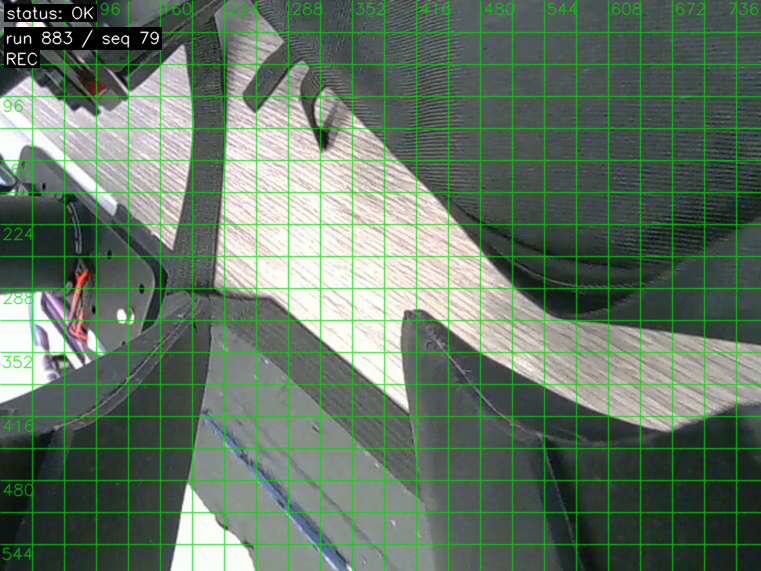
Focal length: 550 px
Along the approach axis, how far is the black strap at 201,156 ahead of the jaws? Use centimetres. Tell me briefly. About 14.6 cm, forward only.
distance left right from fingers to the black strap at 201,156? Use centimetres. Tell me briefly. Close to 5.8 cm to the left.
